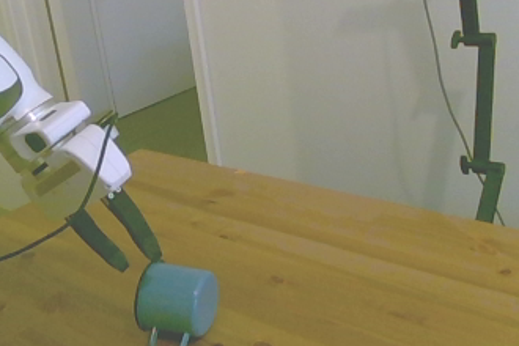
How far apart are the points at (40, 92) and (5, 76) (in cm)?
7.4
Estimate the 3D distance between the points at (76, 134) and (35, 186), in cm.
15.4
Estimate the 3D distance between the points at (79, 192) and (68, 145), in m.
0.080
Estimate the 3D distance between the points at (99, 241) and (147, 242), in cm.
9.4
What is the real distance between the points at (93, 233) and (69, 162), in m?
0.130
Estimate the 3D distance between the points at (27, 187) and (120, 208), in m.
0.163
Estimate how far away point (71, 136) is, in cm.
67.9
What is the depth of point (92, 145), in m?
0.675
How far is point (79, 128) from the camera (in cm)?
69.1
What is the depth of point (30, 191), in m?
0.797
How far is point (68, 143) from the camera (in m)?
0.668
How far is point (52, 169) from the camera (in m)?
0.733
